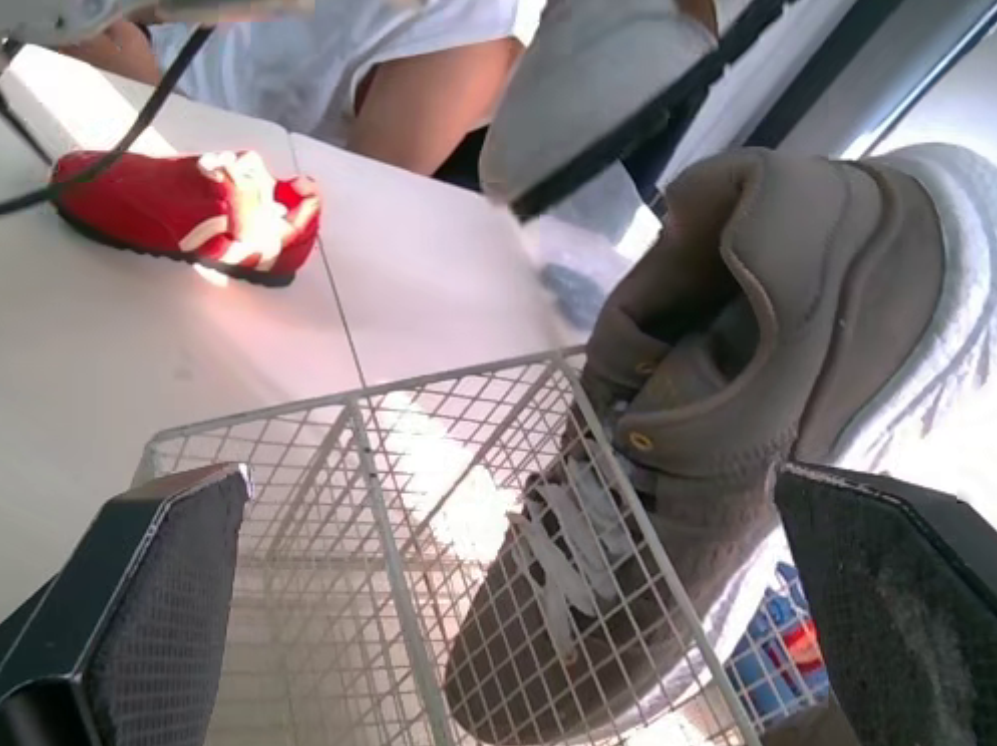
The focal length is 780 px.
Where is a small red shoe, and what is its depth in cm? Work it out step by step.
Position in the image: (213, 211)
Endpoints: (175, 260), (201, 157)
Apparent span = √((201 − 175)² + (260 − 157)²) = 106 px
Real span ≈ 6.4 cm
Distance from the camera = focal length × real span / apparent span = 780 × 6.4 / 106 = 47.1 cm
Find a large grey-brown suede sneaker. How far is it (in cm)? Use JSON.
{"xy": [811, 309], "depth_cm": 21.2}
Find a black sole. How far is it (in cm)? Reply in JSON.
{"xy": [263, 279], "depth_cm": 51.9}
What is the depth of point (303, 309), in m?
0.532
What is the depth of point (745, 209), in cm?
21.0
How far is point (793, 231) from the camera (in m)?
0.208
